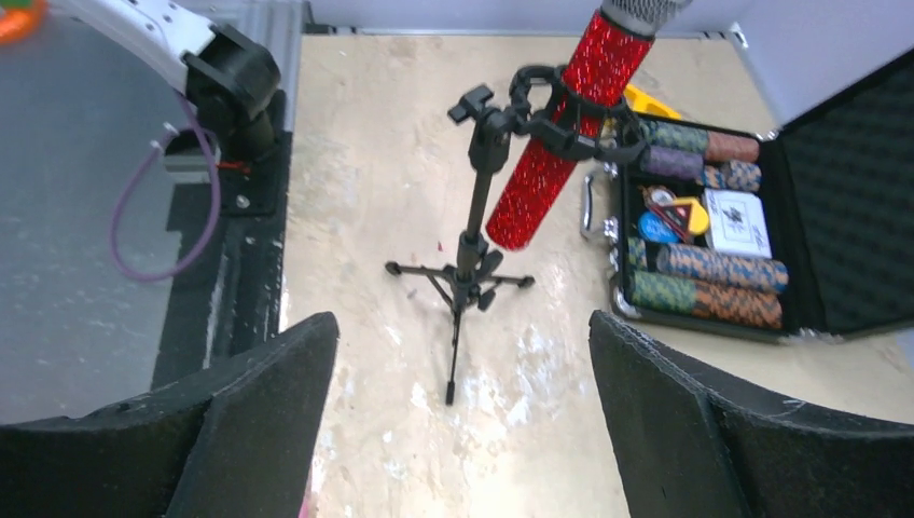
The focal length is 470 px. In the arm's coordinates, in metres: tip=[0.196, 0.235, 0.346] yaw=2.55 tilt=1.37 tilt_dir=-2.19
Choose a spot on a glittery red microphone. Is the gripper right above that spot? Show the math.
Glittery red microphone: at (626, 22)
Going straight down, the gripper lands at: (428, 485)
Gap right in the image ~ 0.094 m
Gap up in the image ~ 0.197 m
Image right, in the arm's axes = (cos(yaw), sin(yaw)) = (cos(2.55), sin(2.55)) = (-0.830, 0.558)
Image up, in the arm's axes = (-sin(yaw), cos(yaw)) = (-0.558, -0.830)
Move = gap right * image right + gap up * image up = 0.094 * (-0.830, 0.558) + 0.197 * (-0.558, -0.830) = (-0.188, -0.111) m
New position = tip + move = (0.196, 0.235) + (-0.188, -0.111) = (0.008, 0.124) m
Length of the move = sqrt((-0.188)**2 + (-0.111)**2) = 0.218 m
Lined up (within 0.02 m)? 0.218 >= 0.02, so no
